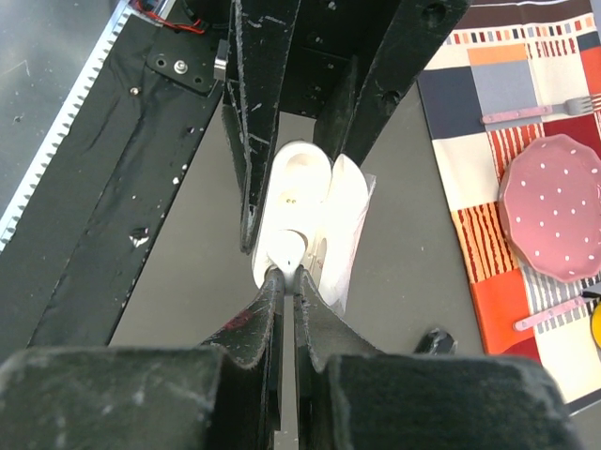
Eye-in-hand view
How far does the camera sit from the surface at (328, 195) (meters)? The depth is 0.149 m.
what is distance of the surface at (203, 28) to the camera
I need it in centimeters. The camera is 38.7 cm from the surface at (203, 28).
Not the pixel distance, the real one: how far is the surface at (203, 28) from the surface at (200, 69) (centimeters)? It comes to 4.5 cm.
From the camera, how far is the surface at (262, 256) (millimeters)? 154 mm from the camera.
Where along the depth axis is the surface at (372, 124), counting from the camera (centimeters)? The depth is 14.5 cm.
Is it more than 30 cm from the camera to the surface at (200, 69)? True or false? True.
